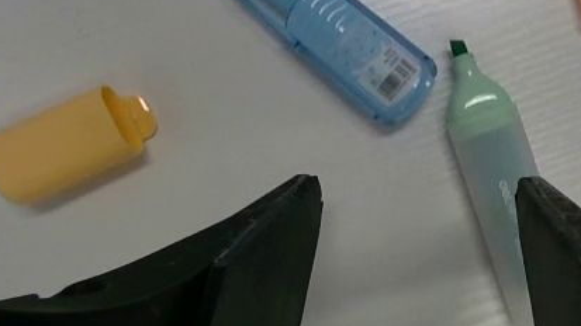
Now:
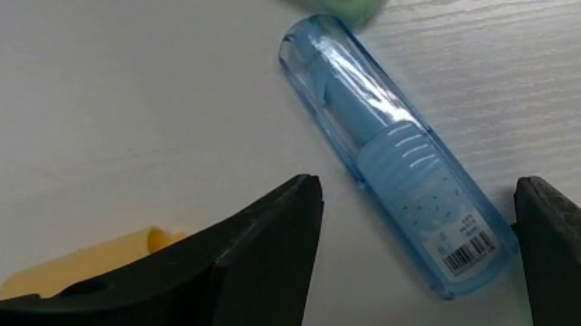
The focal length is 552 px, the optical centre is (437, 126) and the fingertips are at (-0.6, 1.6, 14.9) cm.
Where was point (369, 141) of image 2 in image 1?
[292, 8]
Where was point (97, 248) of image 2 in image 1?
[59, 106]
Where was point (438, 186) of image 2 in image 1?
[358, 30]
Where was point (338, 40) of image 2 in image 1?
out of view
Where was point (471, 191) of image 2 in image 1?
[385, 29]
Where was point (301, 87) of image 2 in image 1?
out of view
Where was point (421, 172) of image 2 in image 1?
[340, 21]
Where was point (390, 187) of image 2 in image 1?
[319, 40]
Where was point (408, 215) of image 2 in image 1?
[340, 59]
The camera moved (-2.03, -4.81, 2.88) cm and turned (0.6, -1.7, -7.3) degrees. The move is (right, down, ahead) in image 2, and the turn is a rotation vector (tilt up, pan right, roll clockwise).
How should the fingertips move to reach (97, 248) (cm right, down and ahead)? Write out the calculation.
Same point in image 1: (59, 106)
Lens distortion: small
With the camera's turn undone = (59, 106) rotated by (-0.6, 1.7, 7.3) degrees = (88, 66)
Disparity in y = 66 - 248 = -182 px
Pixels from centre = 66 - 126 = -60 px
Depth = (focal length · move down - pixels from centre · move ahead) / disparity = (552 · (-4.81) - (-60) · 2.88) / (-182) = (-2655.12 - (-172.8)) / (-182) = -2482.32 / (-182) = 13.6 cm
Right of the camera = (x - centre x) · depth / focal length = (97 - 437) · 13.6 / 552 = -8.4 cm
Down from the camera = (y - centre y) · depth / focal length = (248 - 126) · 13.6 / 552 = 3.0 cm
Offset = (right, down, depth) - fingertips = (-8.4, 3.0, 13.6) - (-0.6, 1.6, 14.9) = (-7.8, 1.4, -1.3) cm
Between the fingers? no
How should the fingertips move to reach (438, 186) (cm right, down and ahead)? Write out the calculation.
Same point in image 1: (358, 30)
Lens distortion: small
With the camera's turn undone = (358, 30) rotated by (-0.6, 1.7, 7.3) degrees = (387, 28)
Disparity in y = 28 - 186 = -158 px
Pixels from centre = 28 - 126 = -98 px
Depth = (focal length · move down - pixels from centre · move ahead) / disparity = (552 · (-4.81) - (-98) · 2.88) / (-158) = (-2655.12 - (-282.24)) / (-158) = -2372.88 / (-158) = 15.0 cm
Right of the camera = (x - centre x) · depth / focal length = (438 - 437) · 15.0 / 552 = 0.0 cm
Down from the camera = (y - centre y) · depth / focal length = (186 - 126) · 15.0 / 552 = 1.6 cm
Offset = (right, down, depth) - fingertips = (0.0, 1.6, 15.0) - (-0.6, 1.6, 14.9) = (0.6, 0.0, 0.1) cm
Between the fingers? yes
